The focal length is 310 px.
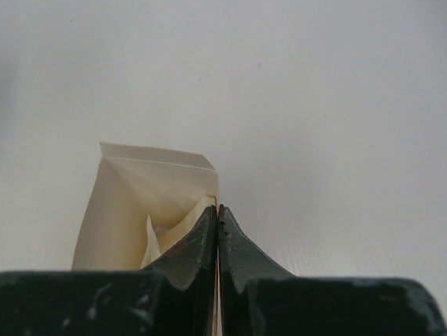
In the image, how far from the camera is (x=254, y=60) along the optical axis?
30.3cm

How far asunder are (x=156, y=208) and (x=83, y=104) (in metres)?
0.145

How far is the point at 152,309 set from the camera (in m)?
0.031

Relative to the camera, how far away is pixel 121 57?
0.309 meters

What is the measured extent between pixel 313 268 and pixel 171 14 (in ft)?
0.941

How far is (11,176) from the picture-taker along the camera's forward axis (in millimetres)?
270

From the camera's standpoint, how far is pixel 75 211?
0.847 ft

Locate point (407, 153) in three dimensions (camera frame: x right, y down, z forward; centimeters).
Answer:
(16.3, -1.2, 26.7)

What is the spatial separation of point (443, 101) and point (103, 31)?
34.5 centimetres

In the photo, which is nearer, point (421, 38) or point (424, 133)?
point (424, 133)

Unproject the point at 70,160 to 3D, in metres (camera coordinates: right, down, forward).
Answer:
(-0.137, -0.006, 0.273)

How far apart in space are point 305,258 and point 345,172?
0.082m

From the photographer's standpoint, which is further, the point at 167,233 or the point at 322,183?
the point at 322,183

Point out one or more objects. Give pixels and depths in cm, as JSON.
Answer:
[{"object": "cream filter", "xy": [133, 202], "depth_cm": 21.5}]

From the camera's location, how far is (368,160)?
0.266 meters

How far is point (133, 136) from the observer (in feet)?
0.918

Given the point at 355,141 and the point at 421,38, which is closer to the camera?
the point at 355,141

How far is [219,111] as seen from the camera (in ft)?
0.938
